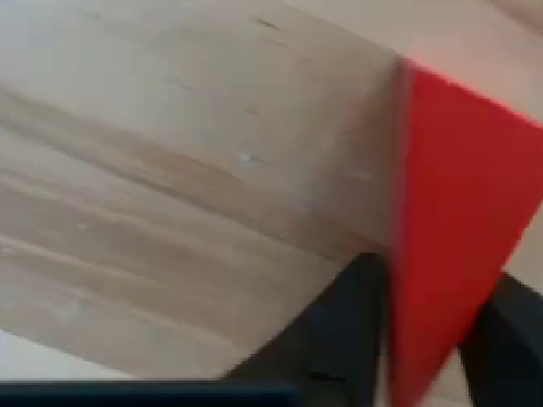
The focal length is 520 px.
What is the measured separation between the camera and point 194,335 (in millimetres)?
122

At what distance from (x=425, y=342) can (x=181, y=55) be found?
0.229 feet

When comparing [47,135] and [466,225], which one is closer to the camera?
[466,225]

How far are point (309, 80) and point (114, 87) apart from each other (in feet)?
0.12

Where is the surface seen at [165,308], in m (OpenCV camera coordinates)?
(-0.022, 0.023, 0.121)

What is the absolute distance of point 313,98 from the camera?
0.10 meters

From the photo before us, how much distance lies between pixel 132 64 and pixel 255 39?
2.4 cm

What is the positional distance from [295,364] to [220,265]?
54 mm

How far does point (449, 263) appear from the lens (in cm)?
8.5

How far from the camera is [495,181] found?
8.4 centimetres

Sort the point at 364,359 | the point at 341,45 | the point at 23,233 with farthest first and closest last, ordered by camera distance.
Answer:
the point at 23,233
the point at 341,45
the point at 364,359

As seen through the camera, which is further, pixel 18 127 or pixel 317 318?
pixel 18 127

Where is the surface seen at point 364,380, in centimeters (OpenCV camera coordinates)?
(1.3, 2.5, 7.3)

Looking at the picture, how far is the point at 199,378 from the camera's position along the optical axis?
125 mm

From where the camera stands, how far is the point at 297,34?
9.8cm

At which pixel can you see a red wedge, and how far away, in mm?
(465, 199), 84 mm

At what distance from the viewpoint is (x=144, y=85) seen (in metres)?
0.11

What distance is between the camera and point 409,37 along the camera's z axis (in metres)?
0.09
